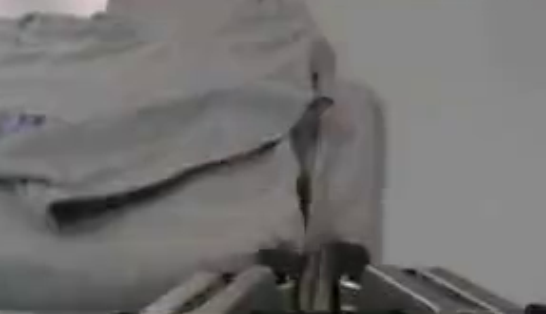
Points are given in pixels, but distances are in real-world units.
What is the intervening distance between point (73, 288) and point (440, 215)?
0.170 metres

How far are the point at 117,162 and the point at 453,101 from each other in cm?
21.4

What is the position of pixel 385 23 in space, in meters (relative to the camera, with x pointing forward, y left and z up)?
(0.530, -0.096, 0.114)

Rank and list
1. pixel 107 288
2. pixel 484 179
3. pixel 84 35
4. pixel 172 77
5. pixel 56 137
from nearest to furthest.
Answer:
pixel 107 288 < pixel 484 179 < pixel 56 137 < pixel 172 77 < pixel 84 35

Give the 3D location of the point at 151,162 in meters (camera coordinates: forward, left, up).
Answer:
(0.343, 0.065, -0.003)

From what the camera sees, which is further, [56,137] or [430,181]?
[56,137]

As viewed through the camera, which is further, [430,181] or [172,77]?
[172,77]

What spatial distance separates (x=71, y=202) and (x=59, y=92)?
15.2cm

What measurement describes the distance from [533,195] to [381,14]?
0.278 meters

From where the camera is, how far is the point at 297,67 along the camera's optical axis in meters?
0.440

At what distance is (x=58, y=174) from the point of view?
335 mm

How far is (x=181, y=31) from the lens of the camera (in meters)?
0.523

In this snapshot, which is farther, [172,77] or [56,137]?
[172,77]

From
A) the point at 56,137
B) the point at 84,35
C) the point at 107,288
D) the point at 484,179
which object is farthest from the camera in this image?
the point at 84,35

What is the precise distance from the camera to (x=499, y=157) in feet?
1.135

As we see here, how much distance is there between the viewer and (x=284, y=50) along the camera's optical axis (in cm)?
47.3

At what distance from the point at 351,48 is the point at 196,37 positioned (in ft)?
0.417

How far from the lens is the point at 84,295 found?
0.876 ft

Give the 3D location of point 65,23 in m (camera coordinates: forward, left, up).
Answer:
(0.542, 0.178, 0.115)

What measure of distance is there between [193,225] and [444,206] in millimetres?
122

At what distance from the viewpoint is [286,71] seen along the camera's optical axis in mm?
436

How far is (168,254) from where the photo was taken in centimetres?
27.5

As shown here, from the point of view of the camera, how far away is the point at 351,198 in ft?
1.020
